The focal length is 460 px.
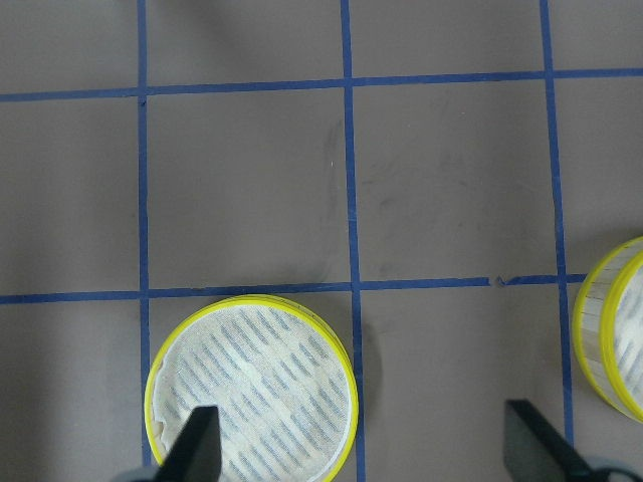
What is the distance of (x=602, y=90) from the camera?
0.541 metres

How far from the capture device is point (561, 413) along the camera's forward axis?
53.0cm

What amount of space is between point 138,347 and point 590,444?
53.0 centimetres

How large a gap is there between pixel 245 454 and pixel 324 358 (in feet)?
0.439

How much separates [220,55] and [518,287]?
17.36 inches

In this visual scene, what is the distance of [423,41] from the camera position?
545mm

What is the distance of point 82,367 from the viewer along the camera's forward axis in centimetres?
53.3

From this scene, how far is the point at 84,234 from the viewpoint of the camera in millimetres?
540

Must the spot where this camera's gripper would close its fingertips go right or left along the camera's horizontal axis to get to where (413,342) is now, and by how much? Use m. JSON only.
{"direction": "right", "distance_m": 0.088}

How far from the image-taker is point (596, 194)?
1.765ft

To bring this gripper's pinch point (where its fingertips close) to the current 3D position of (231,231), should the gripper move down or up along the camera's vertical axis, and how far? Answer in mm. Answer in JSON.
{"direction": "up", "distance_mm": 68}

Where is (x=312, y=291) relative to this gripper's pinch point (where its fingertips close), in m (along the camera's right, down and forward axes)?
(-0.028, 0.002, 0.376)

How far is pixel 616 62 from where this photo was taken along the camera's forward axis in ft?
1.780

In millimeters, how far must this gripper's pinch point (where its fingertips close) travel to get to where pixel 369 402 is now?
393

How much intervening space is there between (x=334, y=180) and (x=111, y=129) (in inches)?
10.58

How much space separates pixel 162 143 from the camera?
0.543 meters

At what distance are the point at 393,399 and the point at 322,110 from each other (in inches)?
13.51

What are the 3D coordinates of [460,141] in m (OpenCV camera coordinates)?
(0.155, -0.113, 0.541)

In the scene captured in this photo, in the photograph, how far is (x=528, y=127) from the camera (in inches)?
21.29

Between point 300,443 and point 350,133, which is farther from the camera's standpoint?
point 350,133

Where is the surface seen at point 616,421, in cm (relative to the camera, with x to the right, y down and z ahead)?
(33.2, 21.1, 53.0)

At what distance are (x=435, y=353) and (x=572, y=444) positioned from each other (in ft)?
0.614

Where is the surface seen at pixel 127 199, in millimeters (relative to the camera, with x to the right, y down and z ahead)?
(-234, -45, 541)

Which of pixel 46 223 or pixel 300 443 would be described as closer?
pixel 300 443
